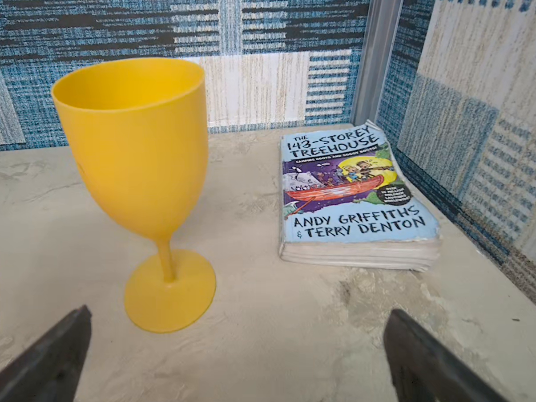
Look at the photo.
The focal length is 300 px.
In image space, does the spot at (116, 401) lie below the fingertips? Yes.
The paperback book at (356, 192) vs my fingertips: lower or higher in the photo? In the photo, the paperback book at (356, 192) appears higher than the fingertips.
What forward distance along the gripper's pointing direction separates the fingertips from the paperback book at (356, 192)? About 19.7 cm along the axis.
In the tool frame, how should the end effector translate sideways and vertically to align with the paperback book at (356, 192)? The gripper should go 11.9 cm to the right and 7.5 cm down.
